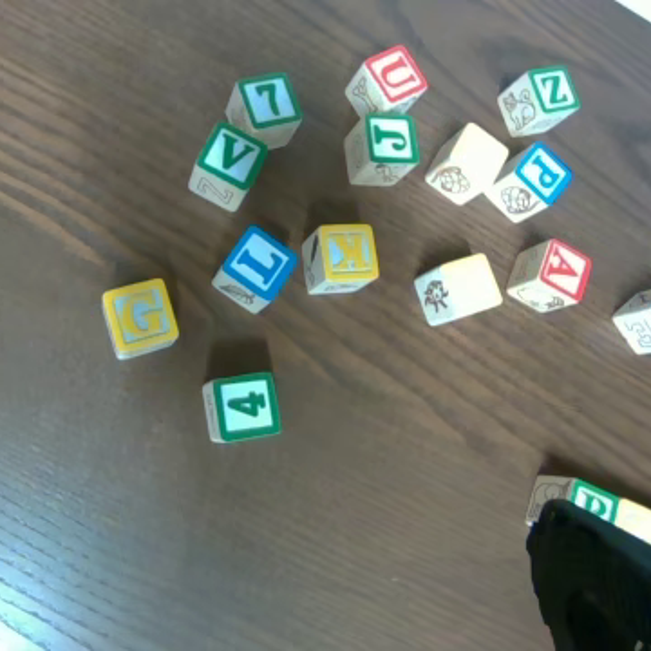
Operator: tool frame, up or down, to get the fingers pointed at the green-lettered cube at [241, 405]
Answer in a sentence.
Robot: Move the gripper down.
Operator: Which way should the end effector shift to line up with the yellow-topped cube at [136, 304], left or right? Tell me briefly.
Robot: Left, that's it.
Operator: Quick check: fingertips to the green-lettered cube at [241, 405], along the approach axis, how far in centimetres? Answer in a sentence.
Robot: That'd be 16.4 centimetres.
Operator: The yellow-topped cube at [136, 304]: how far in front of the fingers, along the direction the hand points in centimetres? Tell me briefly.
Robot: 18.3 centimetres forward.
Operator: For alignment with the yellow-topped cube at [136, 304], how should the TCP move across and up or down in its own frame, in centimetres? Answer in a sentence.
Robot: It's 4.9 centimetres left and 4.1 centimetres down in the gripper's frame.
